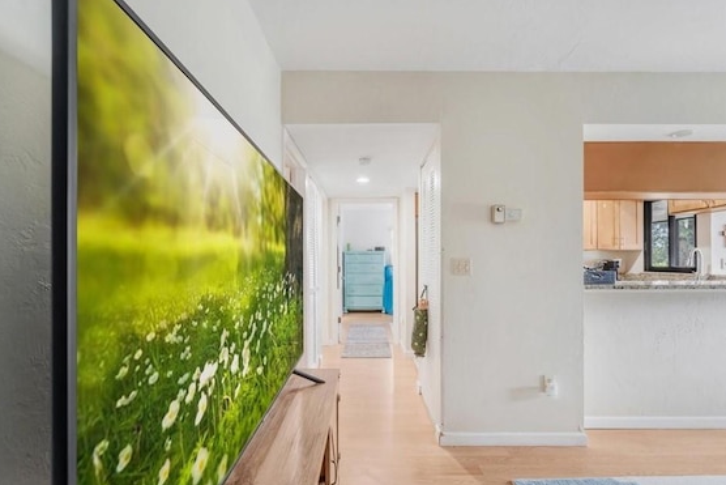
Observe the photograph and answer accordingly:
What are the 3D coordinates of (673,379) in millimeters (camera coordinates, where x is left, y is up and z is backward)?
(-2275, -1008, -2703)

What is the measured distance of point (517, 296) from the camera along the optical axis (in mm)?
2514

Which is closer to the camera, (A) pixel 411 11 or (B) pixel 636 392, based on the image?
(A) pixel 411 11

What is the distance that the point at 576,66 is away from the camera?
2.50 m

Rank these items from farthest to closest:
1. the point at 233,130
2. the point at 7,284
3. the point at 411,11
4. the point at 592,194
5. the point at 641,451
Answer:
the point at 592,194, the point at 641,451, the point at 411,11, the point at 233,130, the point at 7,284

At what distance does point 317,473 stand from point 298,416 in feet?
1.35

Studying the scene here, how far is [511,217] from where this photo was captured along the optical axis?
8.22 ft

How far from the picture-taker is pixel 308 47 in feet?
7.56

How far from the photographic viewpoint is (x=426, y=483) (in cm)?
206

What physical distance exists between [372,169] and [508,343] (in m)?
2.07

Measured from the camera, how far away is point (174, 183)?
695mm

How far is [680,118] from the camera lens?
2.56 m

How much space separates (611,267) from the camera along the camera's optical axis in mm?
4224

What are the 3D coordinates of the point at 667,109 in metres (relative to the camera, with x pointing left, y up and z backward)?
(-2.07, 0.90, -2.57)

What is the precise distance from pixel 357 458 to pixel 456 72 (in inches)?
101

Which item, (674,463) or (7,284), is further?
(674,463)

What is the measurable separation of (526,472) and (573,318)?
39.8 inches

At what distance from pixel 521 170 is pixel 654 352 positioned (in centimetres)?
170

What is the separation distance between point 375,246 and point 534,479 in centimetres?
681

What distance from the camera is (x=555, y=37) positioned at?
2.19 meters

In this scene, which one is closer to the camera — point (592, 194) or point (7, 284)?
point (7, 284)

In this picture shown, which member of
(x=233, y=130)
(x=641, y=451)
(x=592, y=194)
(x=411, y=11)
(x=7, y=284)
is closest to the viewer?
(x=7, y=284)

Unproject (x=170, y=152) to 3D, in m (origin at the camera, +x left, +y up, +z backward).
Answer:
(0.34, 0.16, -0.69)
